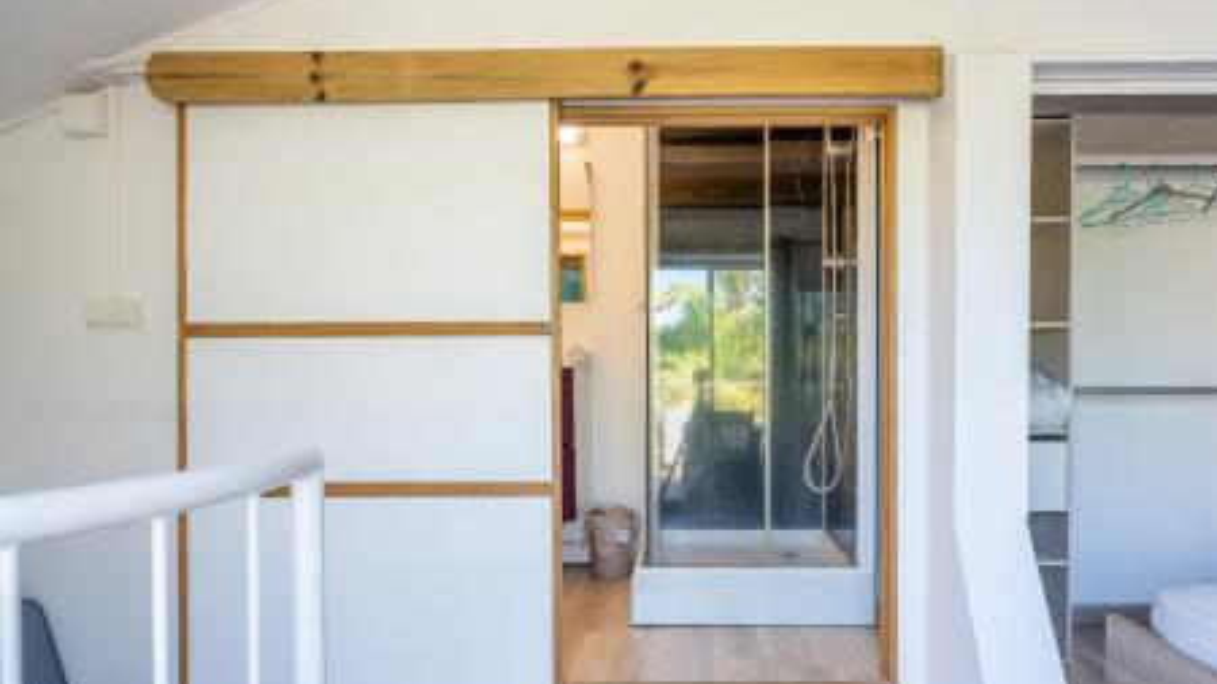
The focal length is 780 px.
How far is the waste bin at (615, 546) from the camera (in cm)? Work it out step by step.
Opposite edges: (612, 504), (612, 580)
Actual size ≈ 39.6 cm
Size in the image = 580 - 504 = 76 px
Distance from the camera = focal length × actual size / size in the image = 780 × 39.6 / 76 = 406.4 cm
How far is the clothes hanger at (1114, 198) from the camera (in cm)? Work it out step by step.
Opposite edges: (1078, 169), (1136, 169)
Actual size ≈ 23.5 cm
Size in the image = 1136 - 1078 = 58 px
Distance from the camera = focal length × actual size / size in the image = 780 × 23.5 / 58 = 316.0 cm
